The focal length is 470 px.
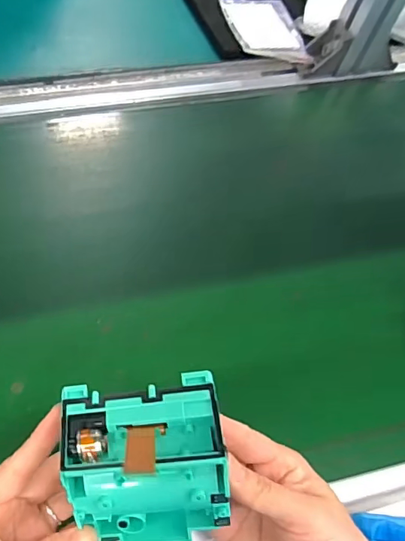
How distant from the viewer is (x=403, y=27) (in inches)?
26.38

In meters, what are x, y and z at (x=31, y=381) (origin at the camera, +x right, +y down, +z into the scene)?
(-0.125, 0.083, 0.309)

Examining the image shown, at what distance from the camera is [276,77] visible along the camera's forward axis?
1.988 ft

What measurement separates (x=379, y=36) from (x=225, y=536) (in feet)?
1.796

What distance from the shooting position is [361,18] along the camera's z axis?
594 mm

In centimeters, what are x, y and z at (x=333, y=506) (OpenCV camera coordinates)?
(6.4, 12.3, 23.6)

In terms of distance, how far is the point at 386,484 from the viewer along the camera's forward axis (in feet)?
1.090

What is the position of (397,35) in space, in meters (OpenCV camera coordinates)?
(0.202, -0.245, 0.672)

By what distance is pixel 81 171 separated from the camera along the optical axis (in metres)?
0.507

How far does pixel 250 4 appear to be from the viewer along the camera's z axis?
0.662m

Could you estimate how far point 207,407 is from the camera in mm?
206

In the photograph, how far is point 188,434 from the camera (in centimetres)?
20.6

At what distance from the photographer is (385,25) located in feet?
1.982
